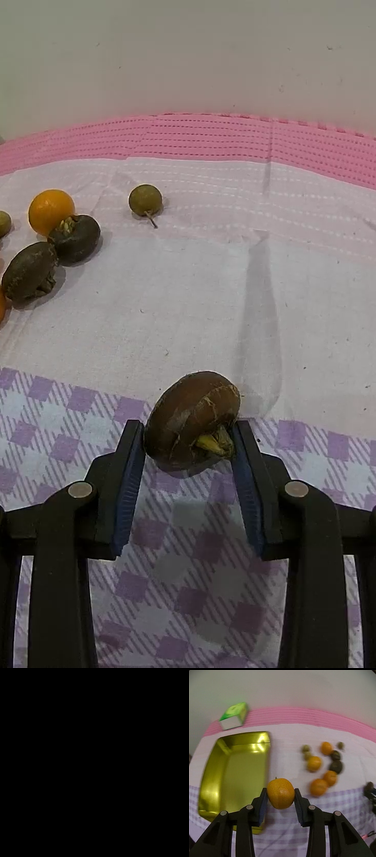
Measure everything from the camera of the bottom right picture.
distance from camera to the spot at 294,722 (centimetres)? 31.9 cm
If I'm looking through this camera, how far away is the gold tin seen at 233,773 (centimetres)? 21.8 cm
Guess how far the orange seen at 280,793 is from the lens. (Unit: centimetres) 9.9 cm
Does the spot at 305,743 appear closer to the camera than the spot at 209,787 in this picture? No
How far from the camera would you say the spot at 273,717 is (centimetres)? 33.8 cm
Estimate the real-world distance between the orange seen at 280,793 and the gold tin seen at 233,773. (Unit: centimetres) 17.8 cm
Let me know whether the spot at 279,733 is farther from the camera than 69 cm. No
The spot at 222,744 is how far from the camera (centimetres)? 23.9 cm
